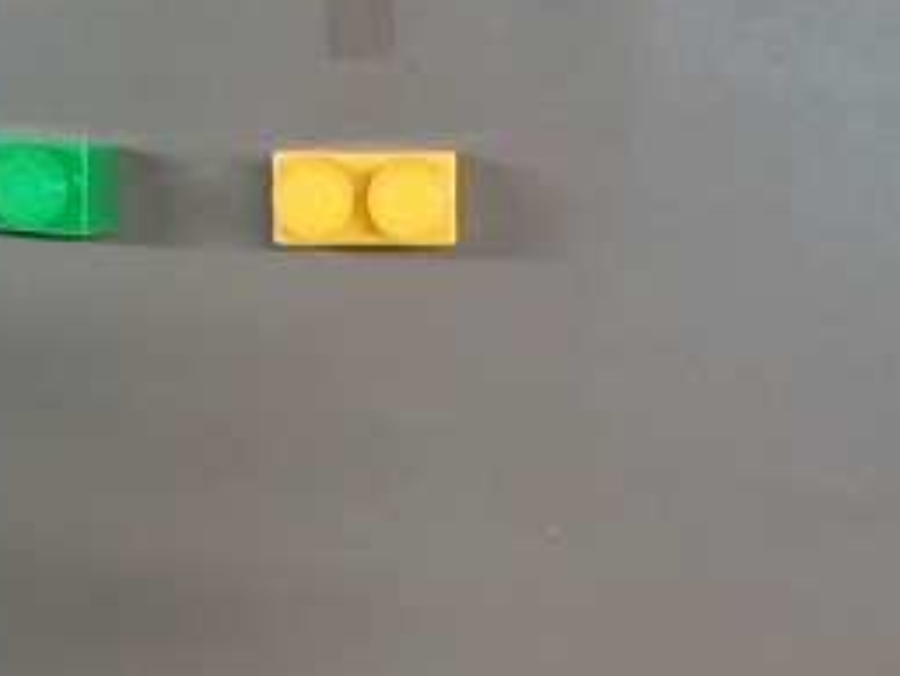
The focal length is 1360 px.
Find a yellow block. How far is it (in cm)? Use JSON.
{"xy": [334, 197], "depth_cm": 44.3}
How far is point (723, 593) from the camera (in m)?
0.53
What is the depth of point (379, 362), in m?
0.51
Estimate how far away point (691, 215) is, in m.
0.50
